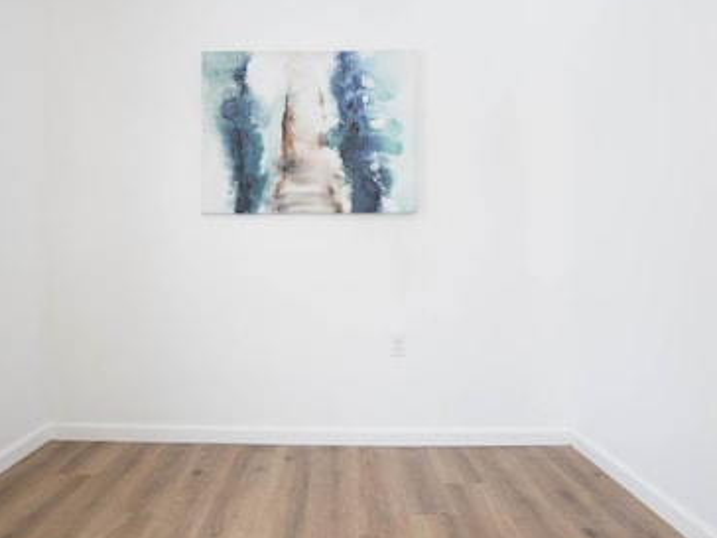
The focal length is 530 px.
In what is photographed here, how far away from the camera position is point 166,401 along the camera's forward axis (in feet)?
9.54

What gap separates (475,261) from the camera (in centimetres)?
295

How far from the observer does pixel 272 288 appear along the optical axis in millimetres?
2916

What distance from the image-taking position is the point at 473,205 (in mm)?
2937

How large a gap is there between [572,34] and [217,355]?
2630 millimetres

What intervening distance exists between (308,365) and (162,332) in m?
0.83

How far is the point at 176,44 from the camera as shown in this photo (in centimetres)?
285

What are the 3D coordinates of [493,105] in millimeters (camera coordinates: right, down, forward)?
(742, -908, 2924)

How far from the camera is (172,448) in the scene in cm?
282

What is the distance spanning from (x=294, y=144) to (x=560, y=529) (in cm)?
218

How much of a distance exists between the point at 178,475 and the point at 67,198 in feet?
5.28

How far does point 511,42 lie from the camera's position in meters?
2.91

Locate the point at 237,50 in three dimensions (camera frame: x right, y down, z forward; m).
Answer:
(-0.67, -1.20, 2.85)

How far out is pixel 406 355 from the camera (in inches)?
116

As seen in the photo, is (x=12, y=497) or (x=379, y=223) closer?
(x=12, y=497)

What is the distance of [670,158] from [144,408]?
112 inches

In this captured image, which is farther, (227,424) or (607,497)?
(227,424)

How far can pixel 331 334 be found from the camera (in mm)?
2929

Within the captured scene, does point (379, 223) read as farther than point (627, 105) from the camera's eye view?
Yes

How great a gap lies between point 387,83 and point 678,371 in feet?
6.38

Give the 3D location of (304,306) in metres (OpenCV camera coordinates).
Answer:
(-0.31, 0.21, 2.92)
